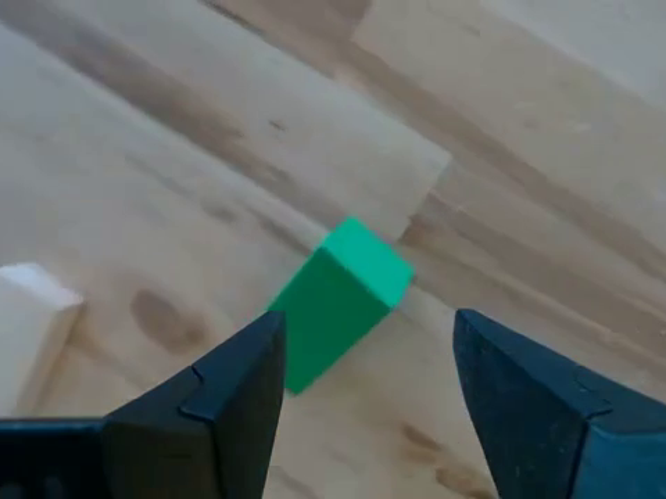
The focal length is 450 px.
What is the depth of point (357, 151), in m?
0.15
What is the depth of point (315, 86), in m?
0.15
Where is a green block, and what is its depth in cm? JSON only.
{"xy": [344, 290], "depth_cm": 14.0}
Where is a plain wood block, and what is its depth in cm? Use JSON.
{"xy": [27, 313], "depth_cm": 16.9}
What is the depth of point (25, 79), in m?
0.17
